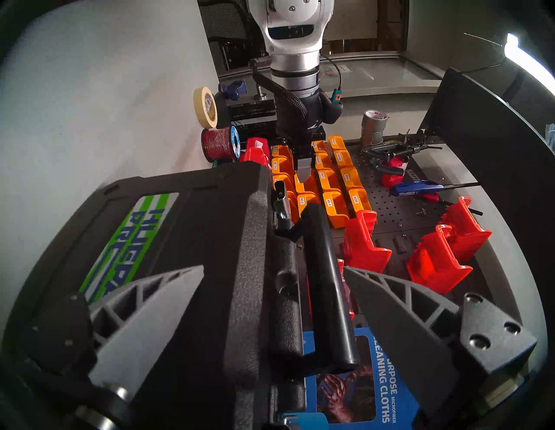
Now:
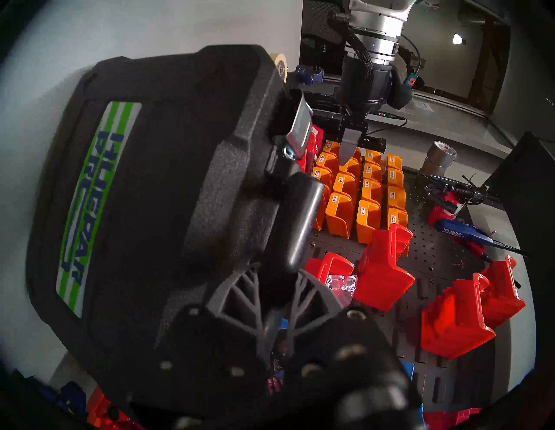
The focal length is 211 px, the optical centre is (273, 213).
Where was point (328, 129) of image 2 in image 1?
[270, 136]
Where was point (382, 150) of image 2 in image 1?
[324, 137]
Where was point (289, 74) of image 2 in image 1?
[215, 98]
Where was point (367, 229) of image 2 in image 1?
[339, 216]
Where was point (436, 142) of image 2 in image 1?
[366, 112]
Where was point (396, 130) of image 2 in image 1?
hidden
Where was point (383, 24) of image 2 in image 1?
[303, 62]
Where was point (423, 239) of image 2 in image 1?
[384, 202]
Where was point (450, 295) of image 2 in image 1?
[423, 249]
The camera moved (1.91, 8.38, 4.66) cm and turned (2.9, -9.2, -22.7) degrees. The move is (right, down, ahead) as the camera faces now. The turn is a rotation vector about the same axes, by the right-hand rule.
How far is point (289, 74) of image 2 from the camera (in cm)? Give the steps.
In image 1: (215, 98)
Lens distortion: too large to triangulate
Depth by eye ≈ 67.6 cm
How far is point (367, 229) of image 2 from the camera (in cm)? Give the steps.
In image 1: (339, 216)
Lens distortion: small
Corrected for the turn = (339, 216) rotated by (-2.9, 9.2, 22.7) degrees = (369, 261)
Parallax in y = 261 - 229 = 32 px
Pixels from centre = 261 - 213 = 48 px
Depth = (focal length × move down - pixels from centre × move ahead) / parallax = (211 × 8.38 - 48 × 4.66) / 32 = (1768.18 - 223.68) / 32 = 1544.5 / 32 = 48.3 cm
